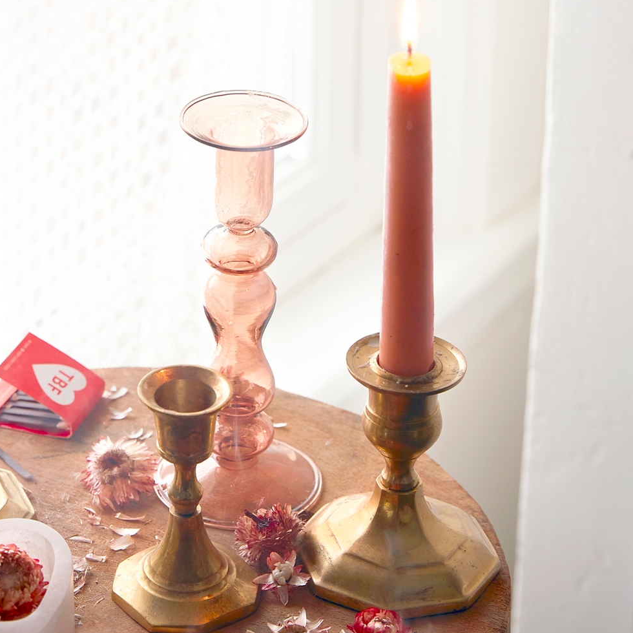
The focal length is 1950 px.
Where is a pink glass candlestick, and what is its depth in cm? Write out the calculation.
Location: (243, 307)
Endpoints: (232, 527), (239, 92)
Size in the image = √((239 − 232)² + (527 − 92)²) = 435 px
Actual size ≈ 19.9 cm
Depth = focal length × actual size ÷ size in the image = 1950 × 19.9 ÷ 435 = 89.2 cm
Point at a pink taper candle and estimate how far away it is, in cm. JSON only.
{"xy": [409, 210], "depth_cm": 79.5}
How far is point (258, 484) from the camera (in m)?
0.907
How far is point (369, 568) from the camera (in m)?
0.840
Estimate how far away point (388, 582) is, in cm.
83.7
